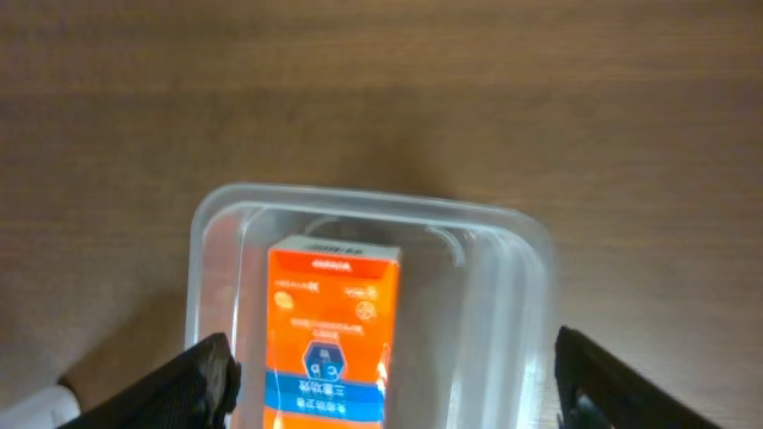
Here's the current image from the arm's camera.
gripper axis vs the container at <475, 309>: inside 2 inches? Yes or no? No.
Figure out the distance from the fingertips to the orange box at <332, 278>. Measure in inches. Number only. 2.9
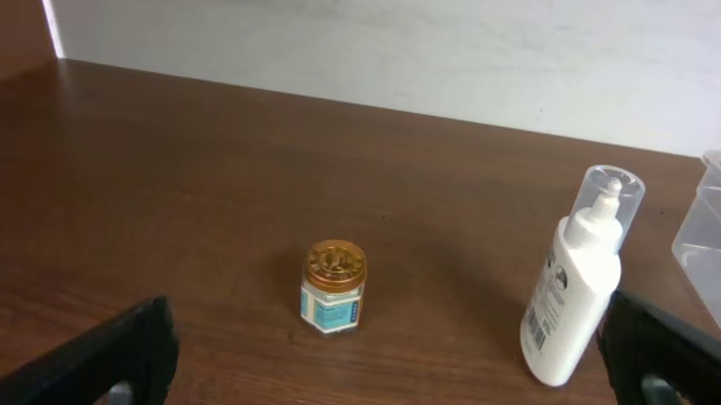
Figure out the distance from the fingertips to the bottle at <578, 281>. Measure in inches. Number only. 6.7
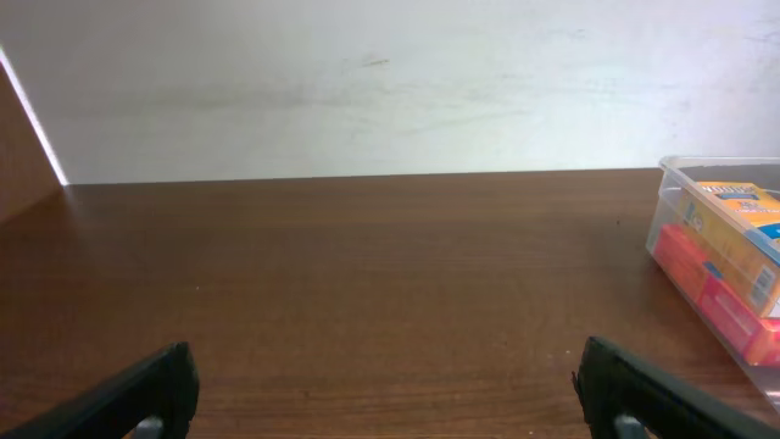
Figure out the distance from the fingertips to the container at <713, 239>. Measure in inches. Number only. 13.9
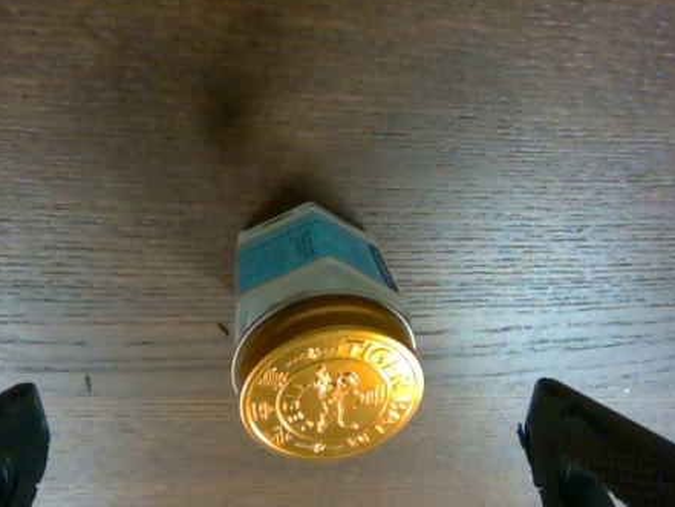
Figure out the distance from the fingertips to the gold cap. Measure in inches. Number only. 0.4
